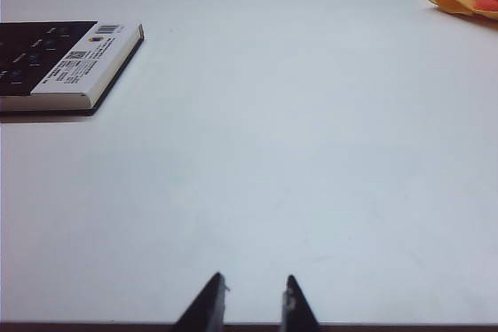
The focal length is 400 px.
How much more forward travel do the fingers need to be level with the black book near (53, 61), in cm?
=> 31.4 cm.
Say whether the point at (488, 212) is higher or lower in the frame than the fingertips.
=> Higher.
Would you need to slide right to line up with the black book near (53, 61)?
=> No.
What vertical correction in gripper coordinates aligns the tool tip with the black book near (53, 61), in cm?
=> Down: 8.5 cm.
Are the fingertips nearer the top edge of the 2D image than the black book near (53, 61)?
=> No.
